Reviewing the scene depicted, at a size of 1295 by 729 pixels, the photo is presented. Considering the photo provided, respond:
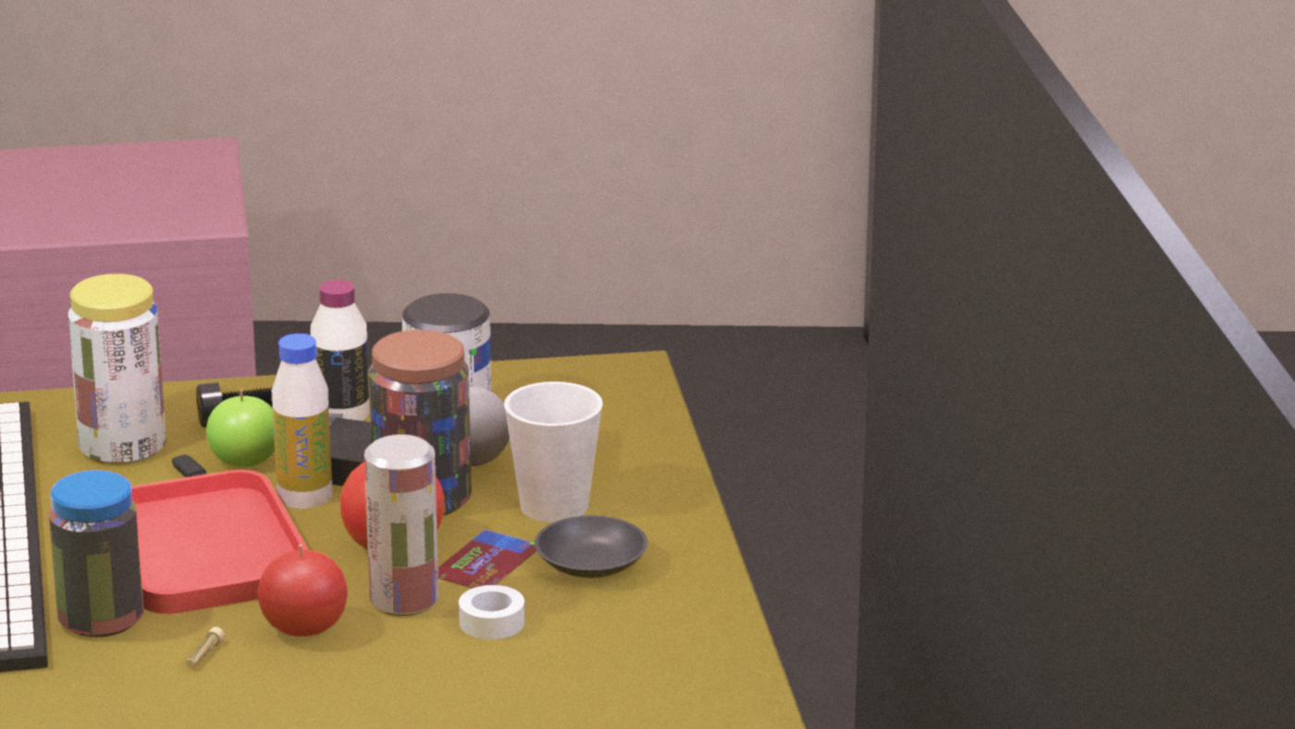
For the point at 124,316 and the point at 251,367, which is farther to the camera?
the point at 251,367

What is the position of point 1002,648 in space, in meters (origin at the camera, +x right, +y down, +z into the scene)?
(0.278, 0.223, 2.588)

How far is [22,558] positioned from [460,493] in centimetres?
35.5

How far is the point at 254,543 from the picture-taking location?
2645 mm

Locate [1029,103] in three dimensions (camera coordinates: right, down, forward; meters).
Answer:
(0.278, -0.190, 2.404)

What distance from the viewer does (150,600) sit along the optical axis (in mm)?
2548

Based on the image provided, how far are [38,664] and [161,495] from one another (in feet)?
0.89

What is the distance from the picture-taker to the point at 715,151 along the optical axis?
509.2 cm

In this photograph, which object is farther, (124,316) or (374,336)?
(374,336)

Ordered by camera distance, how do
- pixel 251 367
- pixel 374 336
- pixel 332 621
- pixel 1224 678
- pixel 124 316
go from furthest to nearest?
pixel 374 336
pixel 251 367
pixel 124 316
pixel 332 621
pixel 1224 678

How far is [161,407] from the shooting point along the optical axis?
109.31 inches

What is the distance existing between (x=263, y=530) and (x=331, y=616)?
0.19 m

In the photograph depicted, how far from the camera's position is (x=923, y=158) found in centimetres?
275.2

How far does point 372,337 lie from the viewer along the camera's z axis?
517.6 centimetres

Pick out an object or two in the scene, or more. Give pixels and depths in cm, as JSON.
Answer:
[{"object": "can", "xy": [401, 525], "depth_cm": 250.8}]

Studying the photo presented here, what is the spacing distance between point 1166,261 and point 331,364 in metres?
0.94

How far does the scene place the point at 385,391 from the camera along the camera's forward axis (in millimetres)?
2642

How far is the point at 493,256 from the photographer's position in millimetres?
5176
